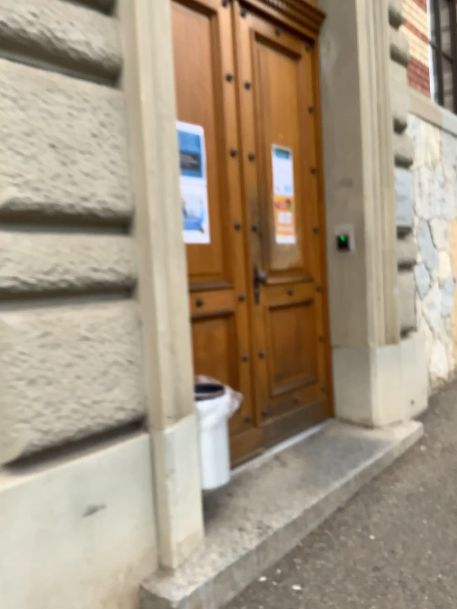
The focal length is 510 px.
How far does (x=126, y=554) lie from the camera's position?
1.87 m

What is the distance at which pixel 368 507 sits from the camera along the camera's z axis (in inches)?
105

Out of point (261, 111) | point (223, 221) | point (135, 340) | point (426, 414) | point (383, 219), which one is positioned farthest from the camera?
point (426, 414)

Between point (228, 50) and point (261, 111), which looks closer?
point (228, 50)

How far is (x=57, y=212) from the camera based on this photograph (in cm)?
173

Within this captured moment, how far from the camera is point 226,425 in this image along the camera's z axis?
9.22 feet

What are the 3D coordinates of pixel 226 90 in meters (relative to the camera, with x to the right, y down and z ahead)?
(-0.01, -1.16, 2.88)

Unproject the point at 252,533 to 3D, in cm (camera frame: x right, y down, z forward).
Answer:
(11, 100, 220)

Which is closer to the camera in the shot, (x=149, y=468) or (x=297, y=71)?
(x=149, y=468)

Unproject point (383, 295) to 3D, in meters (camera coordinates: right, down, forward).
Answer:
(1.05, -0.02, 3.48)

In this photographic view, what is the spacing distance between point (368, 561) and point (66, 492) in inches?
53.1

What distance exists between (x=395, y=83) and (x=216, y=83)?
5.72 ft

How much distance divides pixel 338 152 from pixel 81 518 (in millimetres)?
2755

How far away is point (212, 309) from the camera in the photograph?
2781 mm

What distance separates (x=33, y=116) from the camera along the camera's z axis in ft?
5.29

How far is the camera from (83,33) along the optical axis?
5.78 ft

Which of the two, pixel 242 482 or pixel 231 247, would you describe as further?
pixel 231 247

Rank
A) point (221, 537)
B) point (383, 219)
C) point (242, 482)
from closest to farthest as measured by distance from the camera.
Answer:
point (221, 537)
point (242, 482)
point (383, 219)

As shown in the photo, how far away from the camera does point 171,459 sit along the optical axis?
200cm

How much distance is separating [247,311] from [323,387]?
3.23 feet

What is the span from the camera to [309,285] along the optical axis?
355 cm

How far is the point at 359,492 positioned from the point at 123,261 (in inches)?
74.0

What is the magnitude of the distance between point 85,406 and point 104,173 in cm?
81
